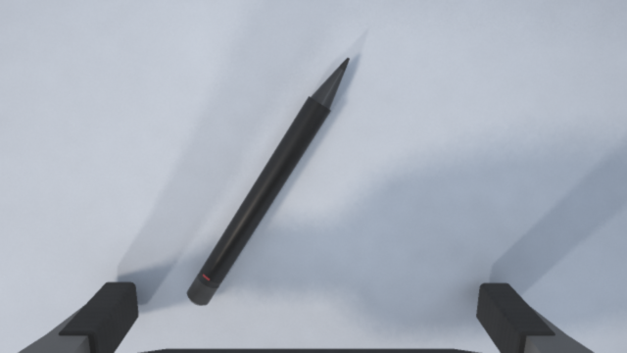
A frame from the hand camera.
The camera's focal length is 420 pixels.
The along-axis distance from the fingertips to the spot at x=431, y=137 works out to 0.5 centimetres.
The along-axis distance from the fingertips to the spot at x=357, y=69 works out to 0.6 centimetres.
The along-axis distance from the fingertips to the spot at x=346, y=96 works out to 0.5 centimetres.
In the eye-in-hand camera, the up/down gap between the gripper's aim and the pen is 3.8 centimetres up.
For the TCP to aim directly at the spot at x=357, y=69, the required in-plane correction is 1.4 centimetres right and 7.2 centimetres up.
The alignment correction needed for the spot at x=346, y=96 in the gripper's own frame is 1.1 centimetres right and 6.4 centimetres up.
